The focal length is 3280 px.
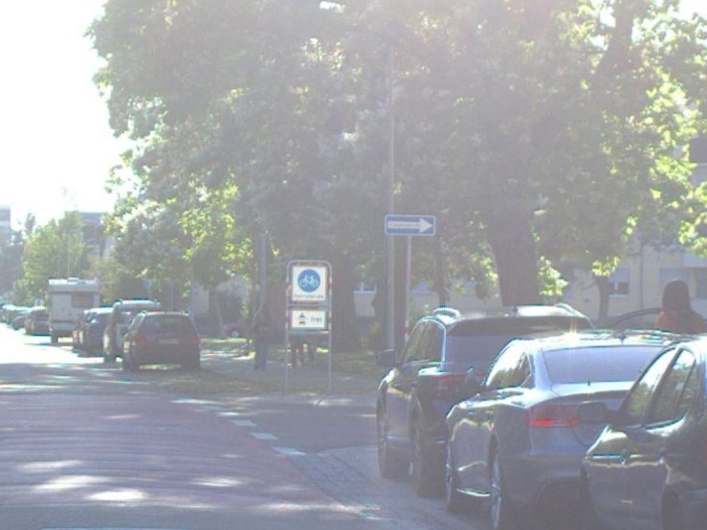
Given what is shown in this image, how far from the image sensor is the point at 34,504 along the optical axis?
81.3 ft

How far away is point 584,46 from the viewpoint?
213 ft

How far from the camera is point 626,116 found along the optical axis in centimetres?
5861

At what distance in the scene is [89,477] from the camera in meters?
28.2

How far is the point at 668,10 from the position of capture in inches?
2170

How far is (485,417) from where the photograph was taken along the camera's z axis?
24017mm

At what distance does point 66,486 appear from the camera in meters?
27.0

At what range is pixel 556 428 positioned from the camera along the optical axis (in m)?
20.9
